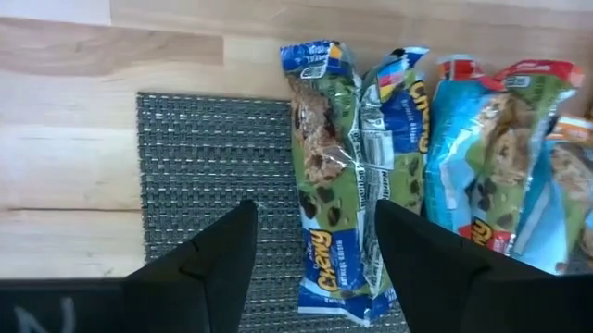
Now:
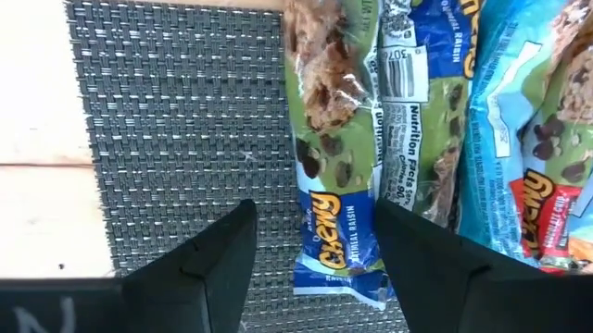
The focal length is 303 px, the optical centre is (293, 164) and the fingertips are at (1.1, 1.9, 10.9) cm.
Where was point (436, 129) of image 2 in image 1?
[401, 189]
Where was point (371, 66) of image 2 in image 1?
[353, 137]
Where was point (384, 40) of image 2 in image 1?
[362, 124]
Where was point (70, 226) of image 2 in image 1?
[118, 258]
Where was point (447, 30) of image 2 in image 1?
[405, 120]
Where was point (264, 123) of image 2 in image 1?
[273, 180]
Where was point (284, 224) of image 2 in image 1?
[286, 259]
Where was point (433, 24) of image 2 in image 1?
[396, 116]
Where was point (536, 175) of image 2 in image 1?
[481, 222]
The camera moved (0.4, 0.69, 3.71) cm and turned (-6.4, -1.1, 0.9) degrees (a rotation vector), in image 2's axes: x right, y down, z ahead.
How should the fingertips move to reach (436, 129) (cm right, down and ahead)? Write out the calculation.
Same point in image 1: (401, 189)
Lens distortion: small
With the camera's turn undone = (401, 189) rotated by (6.4, 1.1, -0.9) degrees = (407, 153)
Disparity in x = 407 - 436 = -29 px
Pixels from centre = 407 - 293 = 114 px
Depth = (focal length · move right - pixels from centre · move ahead) / disparity = (303 · 0.4 - 114 · 3.71) / (-29) = (121.2 - 422.94) / (-29) = -301.74 / (-29) = 10.4 cm
Right of the camera = (x - centre x) · depth / focal length = (436 - 293) · 10.4 / 303 = 4.9 cm
Down from the camera = (y - centre y) · depth / focal length = (129 - 164) · 10.4 / 303 = -1.2 cm
From the fingertips = (right, down, depth) - fingertips = (4.9, -1.2, 10.4) - (1.1, 1.9, 10.9) = (3.8, -3.1, -0.5) cm
Would closing now pinch that exact spot? no
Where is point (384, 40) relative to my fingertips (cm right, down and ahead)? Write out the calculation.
Same point in image 1: (362, 124)
Lens distortion: small
With the camera's turn undone = (362, 124) rotated by (6.4, 1.1, -0.9) degrees = (369, 87)
Disparity in y = 87 - 40 = 47 px
Pixels from centre = 87 - 164 = -77 px
Depth = (focal length · move down - pixels from centre · move ahead) / disparity = (303 · 0.69 - (-77) · 3.71) / 47 = (209.07 - (-285.67)) / 47 = 494.74 / 47 = 10.5 cm
Right of the camera = (x - centre x) · depth / focal length = (384 - 293) · 10.5 / 303 = 3.2 cm
Down from the camera = (y - centre y) · depth / focal length = (40 - 164) · 10.5 / 303 = -4.3 cm
From the fingertips = (right, down, depth) - fingertips = (3.2, -4.3, 10.5) - (1.1, 1.9, 10.9) = (2.1, -6.2, -0.4) cm
Would closing now pinch that exact spot? no
